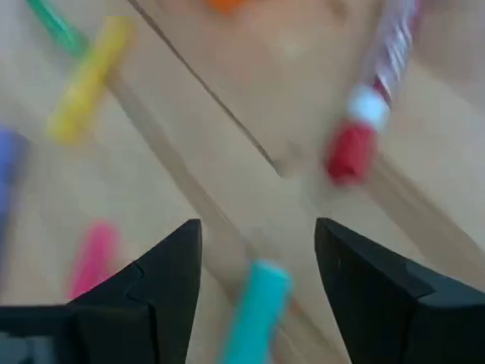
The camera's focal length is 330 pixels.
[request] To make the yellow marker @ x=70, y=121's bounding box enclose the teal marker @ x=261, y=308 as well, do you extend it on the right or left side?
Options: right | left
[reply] right
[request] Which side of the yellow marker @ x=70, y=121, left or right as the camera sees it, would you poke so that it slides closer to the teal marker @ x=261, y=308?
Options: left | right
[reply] left
